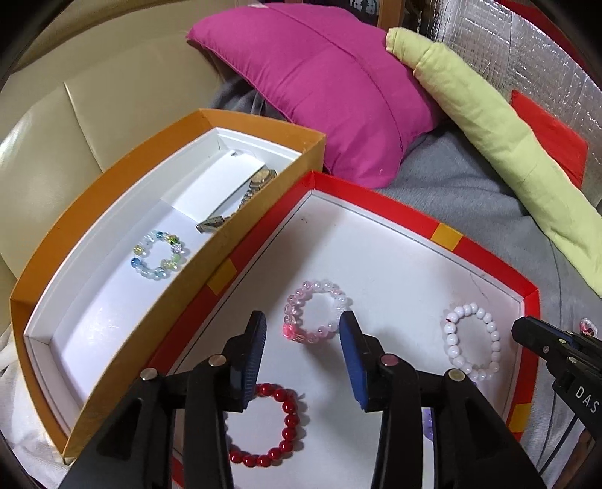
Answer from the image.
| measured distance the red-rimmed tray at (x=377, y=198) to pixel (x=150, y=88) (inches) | 13.5 |
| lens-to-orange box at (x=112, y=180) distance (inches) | 7.3 |
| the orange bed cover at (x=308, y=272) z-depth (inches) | can't see any orange bed cover |
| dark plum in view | no |
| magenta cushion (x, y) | (x=320, y=82) |
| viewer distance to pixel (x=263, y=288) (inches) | 6.6 |
